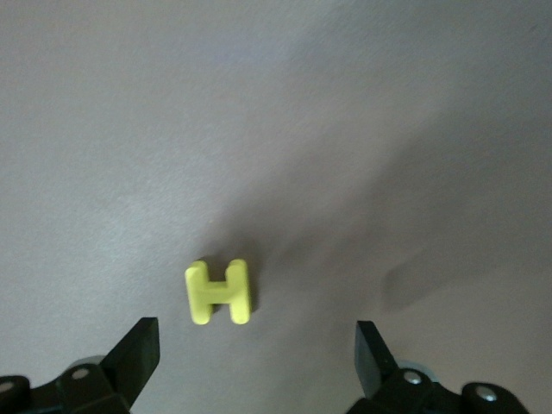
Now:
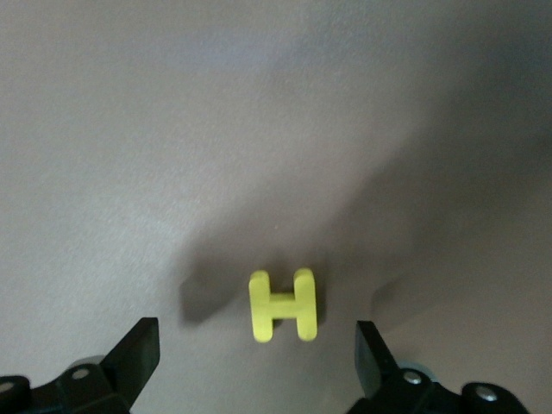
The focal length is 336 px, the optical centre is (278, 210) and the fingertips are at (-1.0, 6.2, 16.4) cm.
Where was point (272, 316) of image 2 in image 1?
[208, 302]
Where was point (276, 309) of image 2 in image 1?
[211, 296]
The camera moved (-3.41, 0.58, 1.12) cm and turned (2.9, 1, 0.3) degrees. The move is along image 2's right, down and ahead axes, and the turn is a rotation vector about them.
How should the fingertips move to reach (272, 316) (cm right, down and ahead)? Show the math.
Same point in image 1: (208, 302)
Lens distortion: small
Corrected for the turn = (208, 302) rotated by (-2.9, -1, -0.3) degrees = (201, 321)
Disparity in x = 201 - 272 = -71 px
Pixels from centre = 201 - 278 = -77 px
Depth = (focal length · move right - pixels from centre · move ahead) / disparity = (336 · (-3.41) - (-77) · 1.12) / (-71) = (-1145.76 - (-86.24)) / (-71) = -1059.52 / (-71) = 14.9 cm
Right of the camera = (x - centre x) · depth / focal length = (272 - 278) · 14.9 / 336 = -0.3 cm
Down from the camera = (y - centre y) · depth / focal length = (316 - 210) · 14.9 / 336 = 4.7 cm
From the fingertips = (right, down, depth) - fingertips = (-0.3, 4.7, 14.9) - (-1.0, 6.2, 16.4) = (0.7, -1.5, -1.5) cm
Between the fingers? maybe
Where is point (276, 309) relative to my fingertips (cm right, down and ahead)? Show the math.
Same point in image 1: (211, 296)
Lens distortion: small
Corrected for the turn = (211, 296) rotated by (-2.9, -1, -0.3) degrees = (204, 315)
Disparity in x = 204 - 276 = -72 px
Pixels from centre = 204 - 278 = -74 px
Depth = (focal length · move right - pixels from centre · move ahead) / disparity = (336 · (-3.41) - (-74) · 1.12) / (-72) = (-1145.76 - (-82.88)) / (-72) = -1062.88 / (-72) = 14.8 cm
Right of the camera = (x - centre x) · depth / focal length = (276 - 278) · 14.8 / 336 = -0.1 cm
Down from the camera = (y - centre y) · depth / focal length = (309 - 210) · 14.8 / 336 = 4.4 cm
From the fingertips = (right, down, depth) - fingertips = (-0.1, 4.4, 14.8) - (-1.0, 6.2, 16.4) = (0.9, -1.8, -1.6) cm
Between the fingers? no
